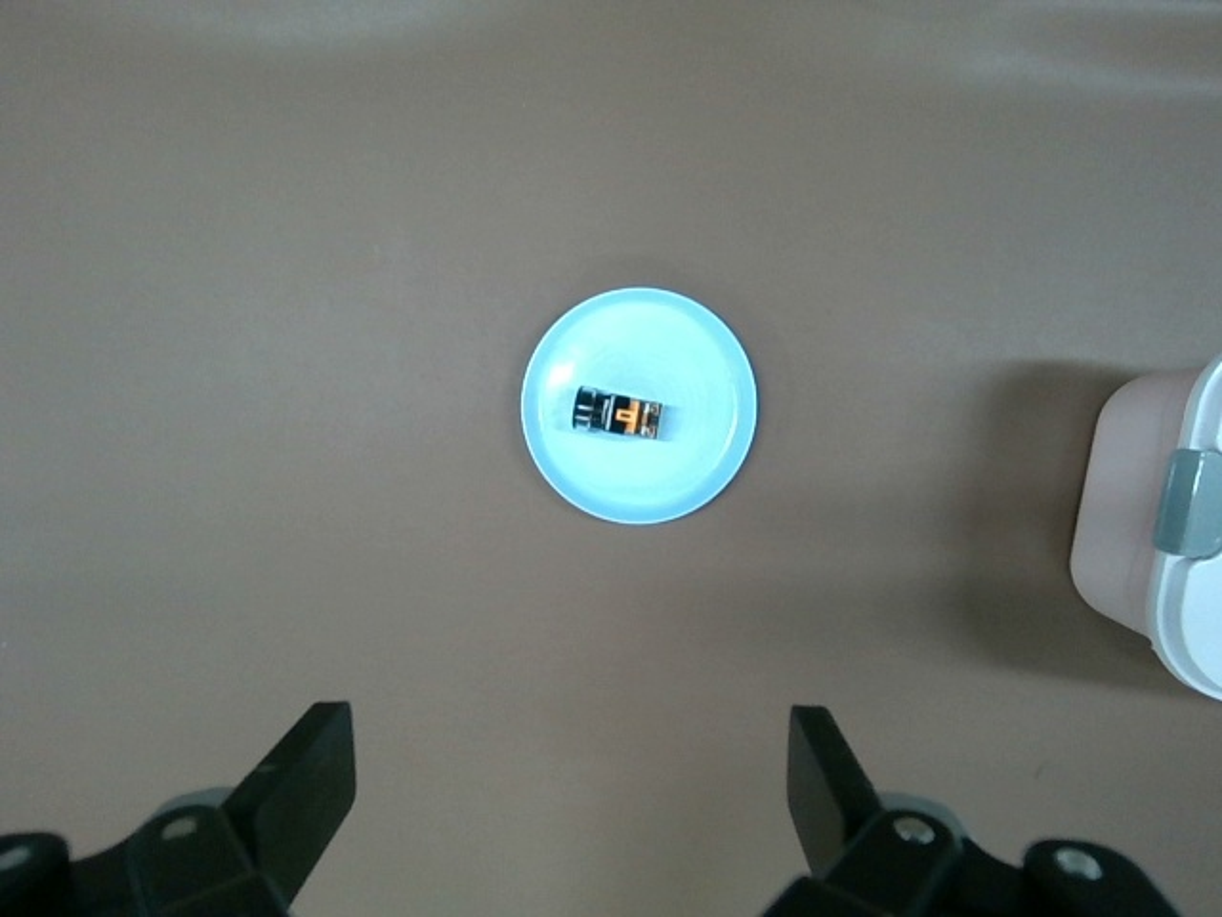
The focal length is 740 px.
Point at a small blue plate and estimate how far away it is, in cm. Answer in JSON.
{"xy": [642, 342], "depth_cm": 59.3}
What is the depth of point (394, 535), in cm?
61.3
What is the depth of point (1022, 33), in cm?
57.3
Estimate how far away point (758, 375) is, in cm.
59.8
